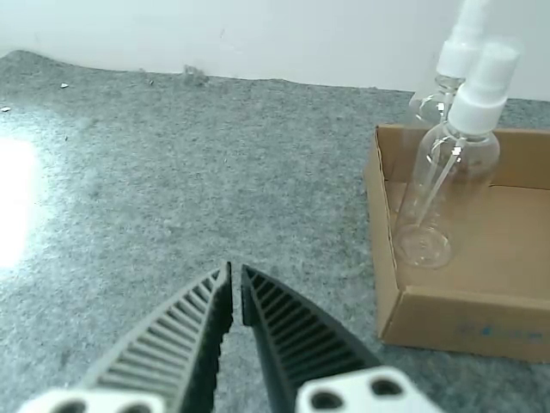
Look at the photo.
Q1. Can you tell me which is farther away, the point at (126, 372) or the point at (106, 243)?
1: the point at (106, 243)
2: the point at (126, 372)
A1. 1

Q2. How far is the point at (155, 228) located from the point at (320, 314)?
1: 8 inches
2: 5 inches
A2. 1

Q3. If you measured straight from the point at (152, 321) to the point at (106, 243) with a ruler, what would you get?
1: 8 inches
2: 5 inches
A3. 1

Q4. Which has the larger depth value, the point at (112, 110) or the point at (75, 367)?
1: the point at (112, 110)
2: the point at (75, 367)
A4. 1

